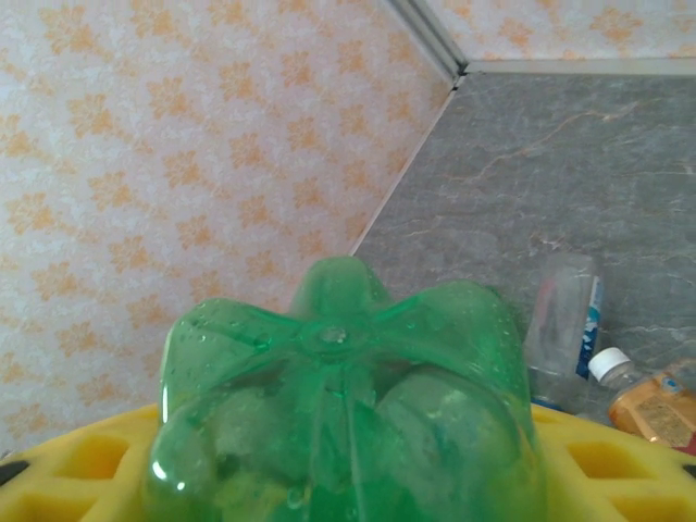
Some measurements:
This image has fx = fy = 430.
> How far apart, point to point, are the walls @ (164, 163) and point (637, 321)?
About 58 cm
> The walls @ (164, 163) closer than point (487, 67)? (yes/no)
Yes
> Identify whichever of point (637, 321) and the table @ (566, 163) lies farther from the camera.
The table @ (566, 163)
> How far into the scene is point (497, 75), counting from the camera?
About 64 cm
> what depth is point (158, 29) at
About 52 cm
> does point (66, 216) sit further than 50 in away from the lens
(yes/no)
No
